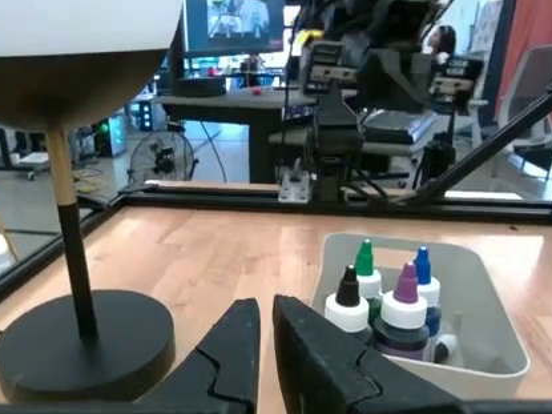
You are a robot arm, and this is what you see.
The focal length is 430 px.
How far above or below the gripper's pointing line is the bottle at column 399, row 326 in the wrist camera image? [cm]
down: 9.2

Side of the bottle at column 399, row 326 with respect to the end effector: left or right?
right

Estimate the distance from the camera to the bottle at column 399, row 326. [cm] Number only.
26.9

